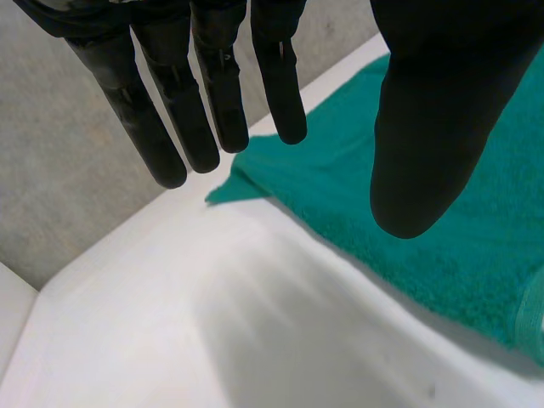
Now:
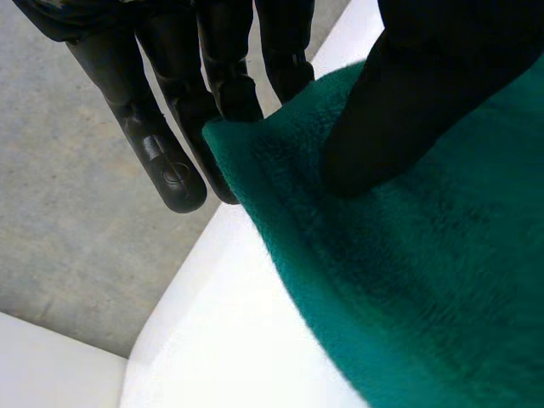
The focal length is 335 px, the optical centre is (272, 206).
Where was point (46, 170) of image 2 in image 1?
[33, 113]
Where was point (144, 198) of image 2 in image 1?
[105, 164]
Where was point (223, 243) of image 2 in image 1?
[161, 218]
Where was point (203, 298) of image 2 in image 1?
[134, 251]
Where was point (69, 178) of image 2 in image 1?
[50, 126]
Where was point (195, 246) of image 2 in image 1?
[132, 216]
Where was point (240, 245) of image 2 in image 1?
[176, 221]
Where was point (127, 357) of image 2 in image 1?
[38, 289]
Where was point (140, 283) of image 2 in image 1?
[75, 231]
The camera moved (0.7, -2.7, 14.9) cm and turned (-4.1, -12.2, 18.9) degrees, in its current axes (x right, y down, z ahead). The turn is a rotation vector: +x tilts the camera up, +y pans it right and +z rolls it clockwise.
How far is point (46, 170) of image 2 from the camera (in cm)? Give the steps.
Same point in image 1: (33, 113)
Lens distortion: small
Without the rotation = (33, 113) rotated by (4.1, 12.2, -18.9) degrees = (106, 163)
Shift in x = 106 - 46 = 60 px
Pixels from centre = 106 - 272 = -166 px
Depth = (focal length · move right - pixels from centre · move ahead) / shift = (335 · 0.7 - (-166) · 14.9) / 60 = (234.5 - (-2473.4)) / 60 = 2707.9 / 60 = 45.1 cm
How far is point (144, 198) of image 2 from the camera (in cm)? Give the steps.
Same point in image 1: (105, 164)
Lens distortion: small
Without the rotation = (105, 164) rotated by (4.1, 12.2, -18.9) degrees = (177, 185)
Shift in x = 177 - 144 = 33 px
Pixels from centre = 177 - 272 = -95 px
Depth = (focal length · move right - pixels from centre · move ahead) / shift = (335 · 0.7 - (-95) · 14.9) / 33 = (234.5 - (-1415.5)) / 33 = 1650 / 33 = 50.0 cm
